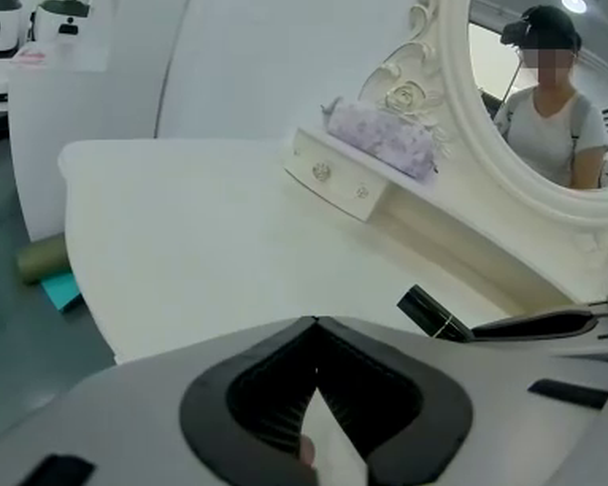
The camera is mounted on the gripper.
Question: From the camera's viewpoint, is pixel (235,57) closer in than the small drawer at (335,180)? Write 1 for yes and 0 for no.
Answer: 0

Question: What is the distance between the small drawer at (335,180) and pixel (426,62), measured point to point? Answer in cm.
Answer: Around 25.0 cm.

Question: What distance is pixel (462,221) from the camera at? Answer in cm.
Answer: Around 25.6 cm.

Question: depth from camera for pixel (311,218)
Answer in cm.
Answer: Around 29.7 cm.

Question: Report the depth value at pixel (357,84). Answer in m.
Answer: Around 0.365 m.

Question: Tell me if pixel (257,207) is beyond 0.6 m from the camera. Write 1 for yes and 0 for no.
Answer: 0

